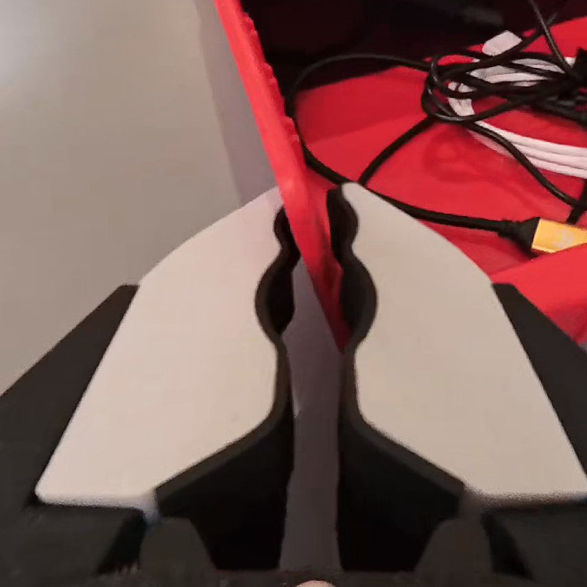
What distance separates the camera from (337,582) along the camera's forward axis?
55 millimetres

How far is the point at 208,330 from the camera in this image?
87 millimetres

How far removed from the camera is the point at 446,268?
0.097 meters

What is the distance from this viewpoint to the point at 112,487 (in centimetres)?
6.8

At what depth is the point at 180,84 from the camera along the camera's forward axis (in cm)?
26.7

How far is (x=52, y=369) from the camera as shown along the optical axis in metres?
0.082

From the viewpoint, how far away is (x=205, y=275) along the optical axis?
0.098 meters

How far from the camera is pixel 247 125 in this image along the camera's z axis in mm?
249

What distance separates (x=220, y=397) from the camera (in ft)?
0.252
